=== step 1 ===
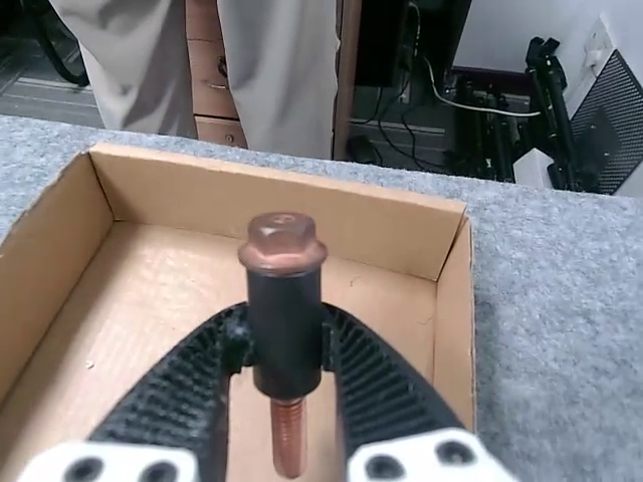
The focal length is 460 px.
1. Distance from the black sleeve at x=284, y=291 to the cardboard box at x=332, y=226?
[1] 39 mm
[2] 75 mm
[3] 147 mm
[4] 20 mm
[2] 75 mm
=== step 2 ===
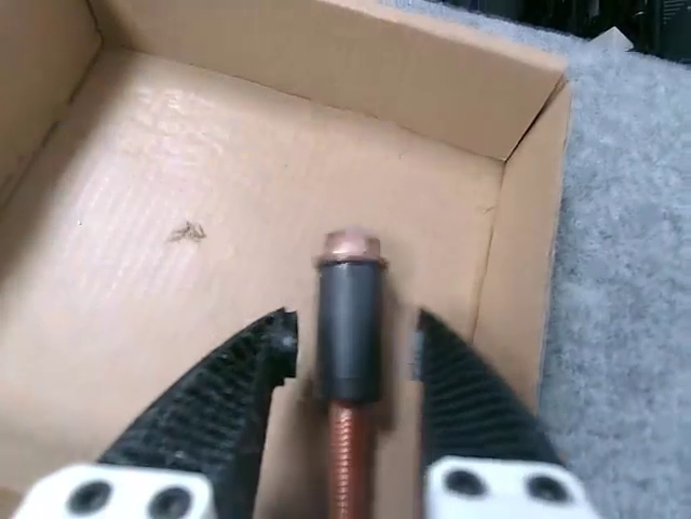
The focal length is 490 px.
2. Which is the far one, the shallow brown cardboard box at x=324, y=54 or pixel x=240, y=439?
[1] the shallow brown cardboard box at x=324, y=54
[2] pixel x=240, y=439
[1] the shallow brown cardboard box at x=324, y=54
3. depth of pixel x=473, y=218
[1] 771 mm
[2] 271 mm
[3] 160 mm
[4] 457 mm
[3] 160 mm
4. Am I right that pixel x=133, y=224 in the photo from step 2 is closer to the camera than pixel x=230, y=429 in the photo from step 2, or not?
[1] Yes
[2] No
[2] No
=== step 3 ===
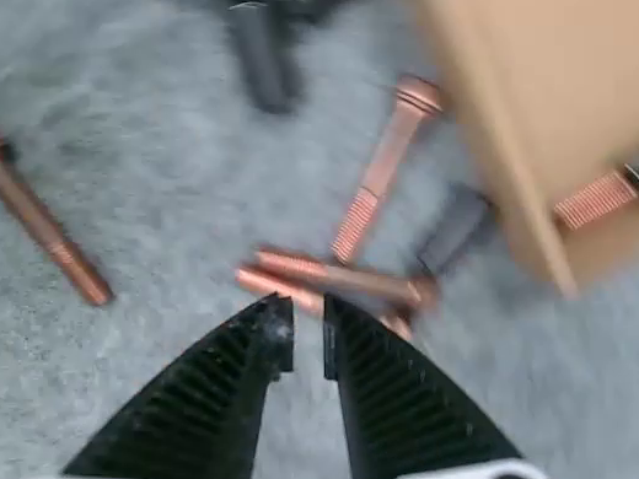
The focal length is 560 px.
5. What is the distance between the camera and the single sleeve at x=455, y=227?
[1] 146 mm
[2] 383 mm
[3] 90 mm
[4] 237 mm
[4] 237 mm
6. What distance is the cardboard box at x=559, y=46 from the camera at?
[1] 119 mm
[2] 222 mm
[2] 222 mm
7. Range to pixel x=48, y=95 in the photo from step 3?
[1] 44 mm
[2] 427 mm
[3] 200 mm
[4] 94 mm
[3] 200 mm
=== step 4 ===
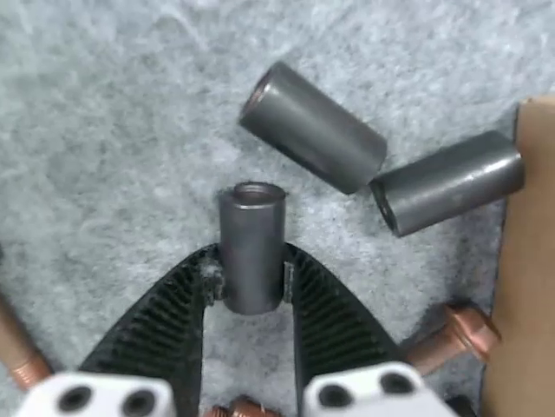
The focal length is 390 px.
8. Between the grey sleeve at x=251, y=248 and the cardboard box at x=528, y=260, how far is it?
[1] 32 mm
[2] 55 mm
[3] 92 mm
[3] 92 mm
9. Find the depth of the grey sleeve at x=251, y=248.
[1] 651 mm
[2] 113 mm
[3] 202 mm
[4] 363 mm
[2] 113 mm
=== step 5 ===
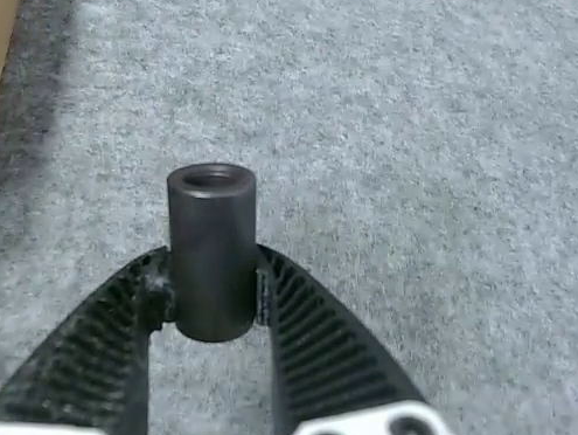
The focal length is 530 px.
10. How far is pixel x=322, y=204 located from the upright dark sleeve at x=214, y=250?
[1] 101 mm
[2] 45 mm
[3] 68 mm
[1] 101 mm
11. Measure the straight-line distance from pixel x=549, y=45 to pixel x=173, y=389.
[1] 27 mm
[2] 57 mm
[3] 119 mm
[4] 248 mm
[4] 248 mm
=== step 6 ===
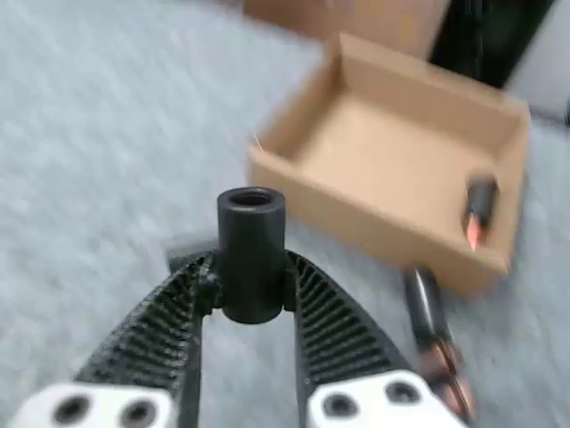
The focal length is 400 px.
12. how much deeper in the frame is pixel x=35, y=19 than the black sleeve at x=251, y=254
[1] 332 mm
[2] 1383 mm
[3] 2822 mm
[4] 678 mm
[1] 332 mm
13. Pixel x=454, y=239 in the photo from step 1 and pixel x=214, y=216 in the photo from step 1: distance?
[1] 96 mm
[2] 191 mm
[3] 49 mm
[1] 96 mm
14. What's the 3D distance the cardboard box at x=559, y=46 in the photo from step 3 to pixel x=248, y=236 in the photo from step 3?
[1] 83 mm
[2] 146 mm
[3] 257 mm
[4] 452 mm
[2] 146 mm
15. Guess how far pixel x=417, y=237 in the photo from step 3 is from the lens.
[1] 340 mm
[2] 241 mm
[2] 241 mm
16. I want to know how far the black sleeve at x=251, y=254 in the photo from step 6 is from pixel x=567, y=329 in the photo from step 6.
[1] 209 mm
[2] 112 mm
[1] 209 mm
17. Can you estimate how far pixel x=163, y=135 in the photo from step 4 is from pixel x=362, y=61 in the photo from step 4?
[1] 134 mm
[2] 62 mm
[2] 62 mm
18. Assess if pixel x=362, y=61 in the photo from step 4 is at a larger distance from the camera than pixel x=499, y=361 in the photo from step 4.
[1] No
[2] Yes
[1] No
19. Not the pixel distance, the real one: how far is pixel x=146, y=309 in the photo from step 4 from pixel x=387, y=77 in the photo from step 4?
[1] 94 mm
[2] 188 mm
[1] 94 mm
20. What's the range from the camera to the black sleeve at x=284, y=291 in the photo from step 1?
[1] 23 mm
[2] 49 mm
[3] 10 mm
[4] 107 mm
[4] 107 mm
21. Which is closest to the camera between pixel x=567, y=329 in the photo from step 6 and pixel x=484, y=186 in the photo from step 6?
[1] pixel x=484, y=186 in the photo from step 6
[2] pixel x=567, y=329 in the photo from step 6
[2] pixel x=567, y=329 in the photo from step 6
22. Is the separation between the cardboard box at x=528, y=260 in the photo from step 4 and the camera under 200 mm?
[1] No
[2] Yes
[2] Yes
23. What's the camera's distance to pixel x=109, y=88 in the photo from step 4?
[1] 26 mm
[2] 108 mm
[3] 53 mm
[2] 108 mm
